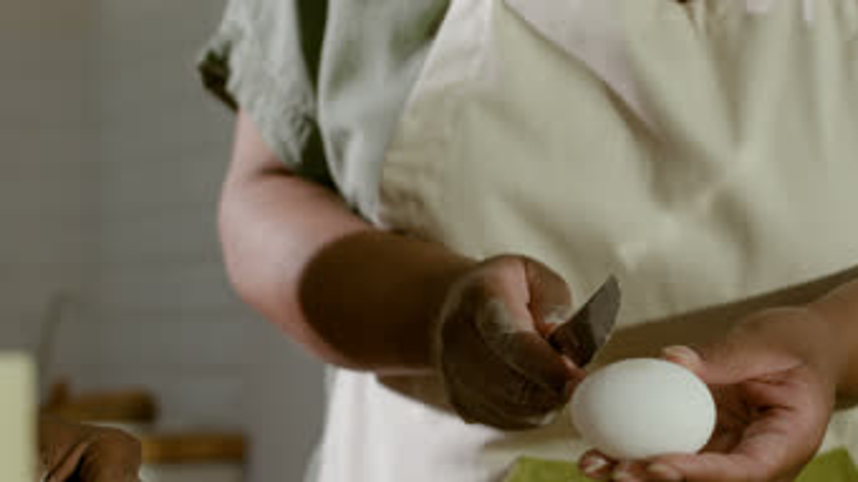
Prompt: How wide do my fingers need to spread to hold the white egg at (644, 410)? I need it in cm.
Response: About 4.1 centimetres, judging by the image.

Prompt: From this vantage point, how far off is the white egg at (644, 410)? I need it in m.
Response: Somewhere near 0.924 metres.

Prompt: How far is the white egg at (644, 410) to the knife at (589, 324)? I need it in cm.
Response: Best guess: 4.9 centimetres.

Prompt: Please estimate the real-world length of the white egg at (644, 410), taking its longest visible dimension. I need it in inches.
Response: I'd guess 2.4 inches.

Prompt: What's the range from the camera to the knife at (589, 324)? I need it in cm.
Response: Somewhere near 90.0 centimetres.

